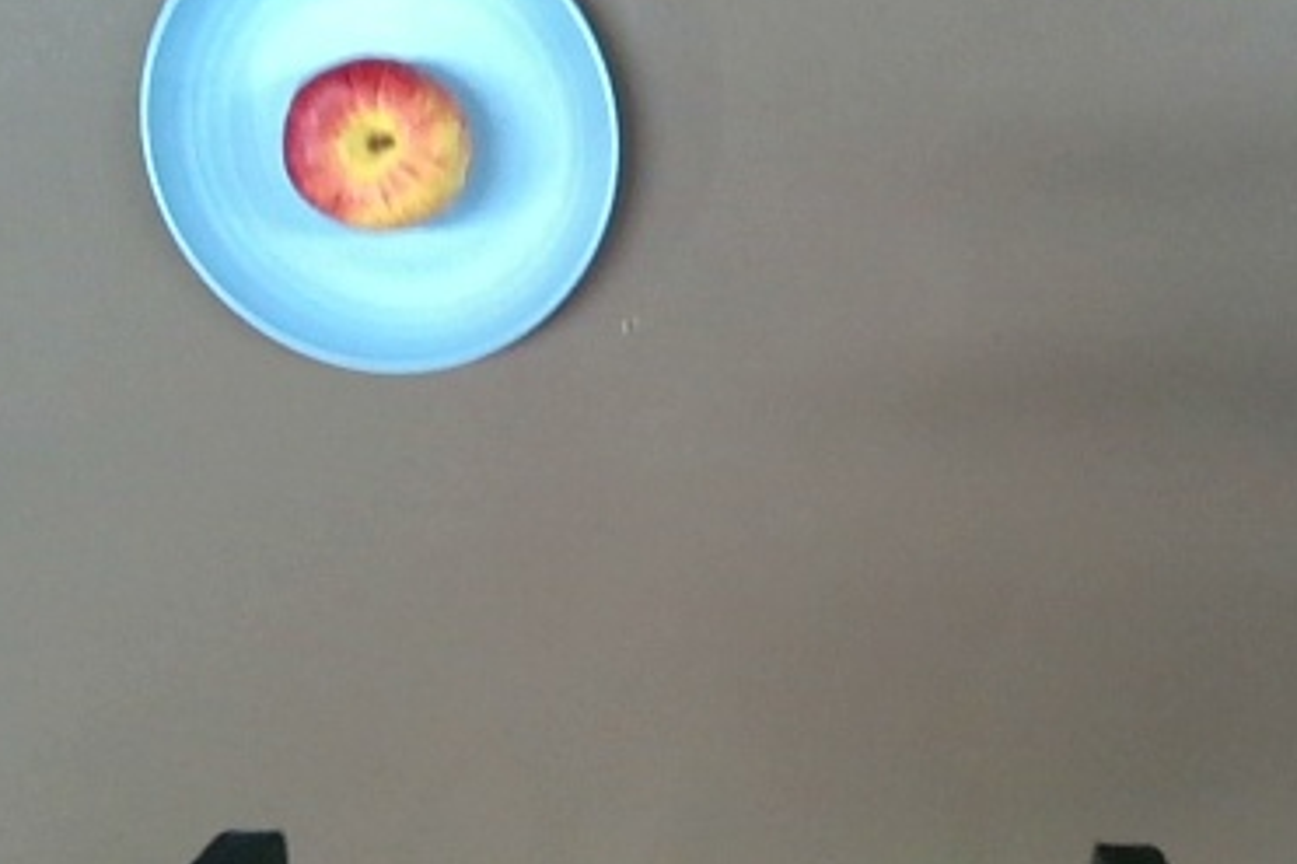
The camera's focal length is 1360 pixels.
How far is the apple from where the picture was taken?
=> 521 millimetres
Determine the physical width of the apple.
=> 70 millimetres
